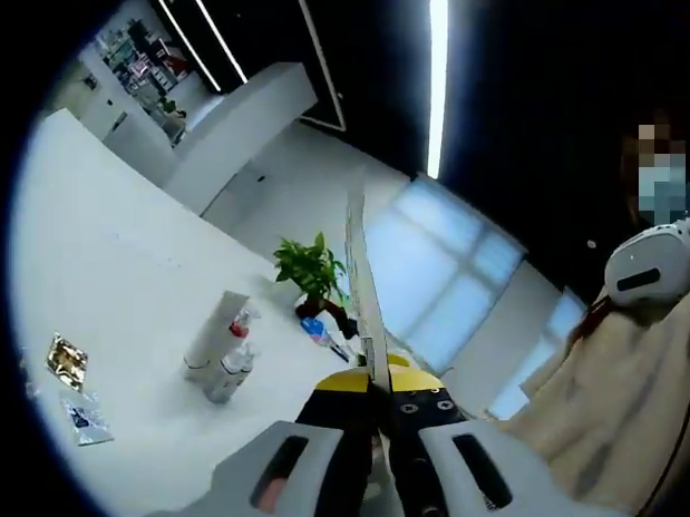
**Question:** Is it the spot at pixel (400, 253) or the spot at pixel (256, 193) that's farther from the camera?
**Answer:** From the camera's viewpoint, the farther of the spot at pixel (400, 253) and the spot at pixel (256, 193) is the spot at pixel (256, 193).

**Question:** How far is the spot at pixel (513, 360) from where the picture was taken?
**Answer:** The camera is separated from the spot at pixel (513, 360) by 6.0 feet.

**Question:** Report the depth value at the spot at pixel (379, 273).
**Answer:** The camera sees the spot at pixel (379, 273) at a depth of 8.0 feet.

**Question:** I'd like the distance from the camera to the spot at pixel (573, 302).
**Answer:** The camera is separated from the spot at pixel (573, 302) by 5.9 feet.

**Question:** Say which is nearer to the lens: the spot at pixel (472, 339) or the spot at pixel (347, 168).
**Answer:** The spot at pixel (472, 339) and the spot at pixel (347, 168) differ in depth, and the closer of them is the spot at pixel (472, 339).

